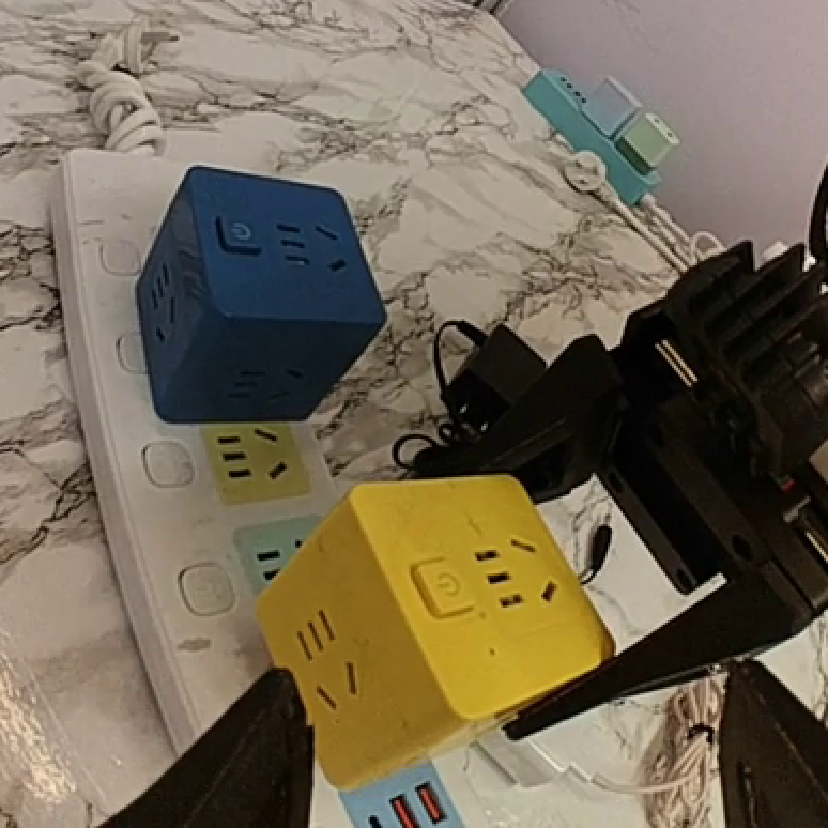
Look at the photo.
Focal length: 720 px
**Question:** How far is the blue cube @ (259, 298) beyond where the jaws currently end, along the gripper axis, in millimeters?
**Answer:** Approximately 118 millimeters

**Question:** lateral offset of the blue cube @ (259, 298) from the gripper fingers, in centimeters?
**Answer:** 7.1 centimeters to the left

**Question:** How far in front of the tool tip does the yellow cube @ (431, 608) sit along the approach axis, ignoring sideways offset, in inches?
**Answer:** Approximately 1.7 inches

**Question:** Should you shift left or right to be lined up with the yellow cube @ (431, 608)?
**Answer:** Left

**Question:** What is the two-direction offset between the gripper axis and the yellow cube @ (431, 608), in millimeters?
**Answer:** 17 millimeters to the left and 26 millimeters down

